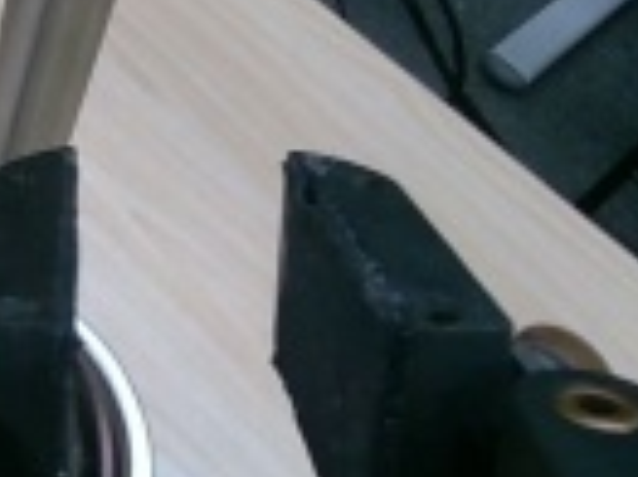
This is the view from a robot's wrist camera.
Prompt: Distance of pixel (547,7) from the lens?
Response: 1.68 m.

Prompt: Which of pixel (401,2) and pixel (572,260) is at the greater distance from the camera?
Response: Pixel (401,2).

Prompt: Pixel (65,36) or pixel (552,2), farther from camera?
Response: Pixel (552,2).

Prompt: Pixel (630,21) is how far from the camera?
Response: 1.72 m.

Prompt: how far away is pixel (343,7) from the camera in this shot
Response: 1.52 m.

Prompt: What's the 3D distance pixel (343,7) to pixel (552,2)?
Response: 0.32 m.

